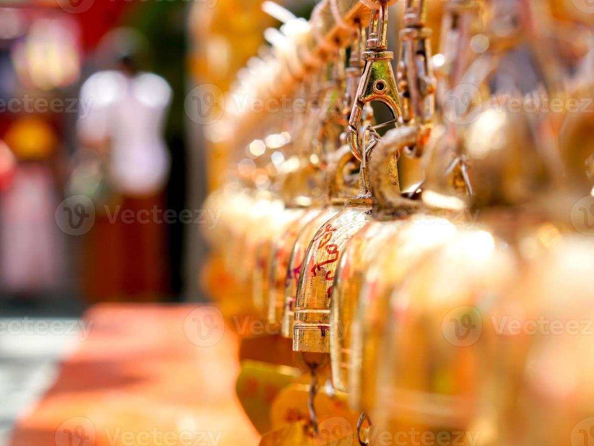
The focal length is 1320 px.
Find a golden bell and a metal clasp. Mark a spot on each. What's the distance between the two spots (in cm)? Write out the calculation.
Golden bell: at (374, 296), depth: about 50.4 cm
Metal clasp: at (374, 82), depth: about 62.6 cm
Gap in the image plane: about 9.6 cm
Depth gap = 62.6 - 50.4 = 12.2 cm
Straight-line distance = sqrt(gap in the image plane^2 + depth gap^2) = sqrt(9.6^2 + 12.2^2) = 15.5 cm
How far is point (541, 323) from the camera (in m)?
0.448
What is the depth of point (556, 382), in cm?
43.9
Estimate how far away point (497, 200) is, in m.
0.471
